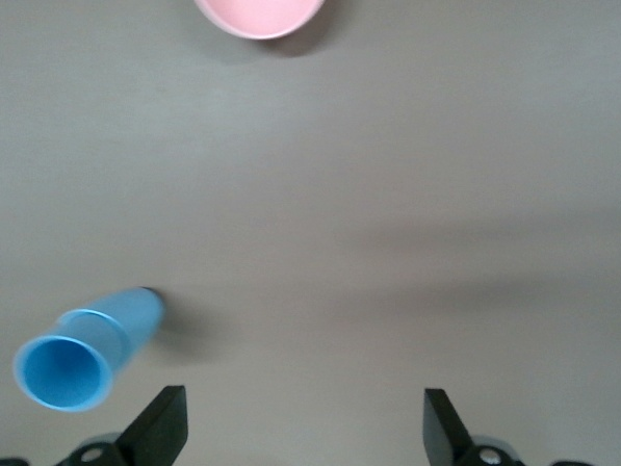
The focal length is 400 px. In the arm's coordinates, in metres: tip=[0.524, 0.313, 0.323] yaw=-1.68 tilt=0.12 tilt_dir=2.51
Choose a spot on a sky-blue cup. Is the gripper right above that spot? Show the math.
Sky-blue cup: at (68, 368)
Where the gripper would land: (340, 241)
Offset right in the picture ≈ -0.267 m
Offset up in the picture ≈ -0.103 m
Picture right, in the arm's axes = (cos(yaw), sin(yaw)) = (cos(-1.68), sin(-1.68)) = (-0.109, -0.994)
Picture up, in the arm's axes = (-sin(yaw), cos(yaw)) = (0.994, -0.109)
Move = offset right × picture right + offset up × picture up = -0.267 × (-0.109, -0.994) + (-0.103) × (0.994, -0.109) = (-0.073, 0.277) m
Target = tip + move = (0.524, 0.313) + (-0.073, 0.277) = (0.451, 0.590) m
Length of the move = √((-0.073)² + 0.277²) = 0.286 m
Lined up (within 0.02 m)? 0.286 ≥ 0.02, so no
